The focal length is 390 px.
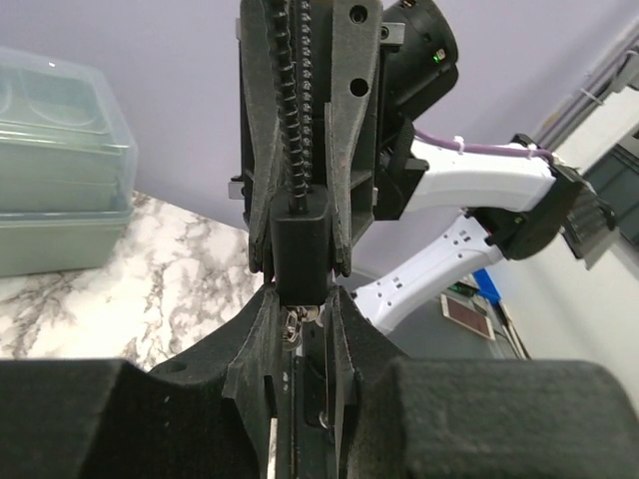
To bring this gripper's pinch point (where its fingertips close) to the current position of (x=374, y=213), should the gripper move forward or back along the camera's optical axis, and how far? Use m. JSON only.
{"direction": "forward", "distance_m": 0.161}

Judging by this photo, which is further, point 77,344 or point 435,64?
point 77,344

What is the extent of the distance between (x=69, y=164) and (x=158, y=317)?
23.4 cm

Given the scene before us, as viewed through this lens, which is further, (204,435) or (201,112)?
(201,112)

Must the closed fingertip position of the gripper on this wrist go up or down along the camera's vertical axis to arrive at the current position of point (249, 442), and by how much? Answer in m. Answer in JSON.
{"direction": "down", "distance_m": 0.019}

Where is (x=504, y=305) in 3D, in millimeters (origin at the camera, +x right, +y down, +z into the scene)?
(1324, 448, 2834)

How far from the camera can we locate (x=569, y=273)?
242.5cm

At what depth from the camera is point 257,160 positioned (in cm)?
14.6

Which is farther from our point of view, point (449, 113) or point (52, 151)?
point (449, 113)

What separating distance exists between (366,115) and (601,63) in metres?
0.656

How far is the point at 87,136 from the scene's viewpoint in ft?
1.399

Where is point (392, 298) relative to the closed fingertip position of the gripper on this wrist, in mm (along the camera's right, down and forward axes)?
(99, 53, 366)

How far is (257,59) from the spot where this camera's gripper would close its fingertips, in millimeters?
99

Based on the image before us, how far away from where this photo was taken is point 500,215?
455mm

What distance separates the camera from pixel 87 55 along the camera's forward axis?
58.7cm

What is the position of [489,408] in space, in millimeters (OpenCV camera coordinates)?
(13, 13, 31)

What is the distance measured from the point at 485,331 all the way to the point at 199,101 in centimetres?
80.8

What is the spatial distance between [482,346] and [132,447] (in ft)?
3.191

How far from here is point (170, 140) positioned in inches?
26.83

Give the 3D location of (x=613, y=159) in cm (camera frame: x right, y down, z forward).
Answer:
(173.5, -50.9, 231.0)

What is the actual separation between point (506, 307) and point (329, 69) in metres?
3.007

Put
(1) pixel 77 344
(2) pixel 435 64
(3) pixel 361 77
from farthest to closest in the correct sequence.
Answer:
1. (1) pixel 77 344
2. (2) pixel 435 64
3. (3) pixel 361 77

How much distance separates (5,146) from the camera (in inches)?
14.74

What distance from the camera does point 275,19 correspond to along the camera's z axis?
0.279ft

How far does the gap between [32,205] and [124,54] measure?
0.294 m

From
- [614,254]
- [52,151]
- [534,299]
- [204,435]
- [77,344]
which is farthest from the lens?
[534,299]

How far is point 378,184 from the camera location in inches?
11.56
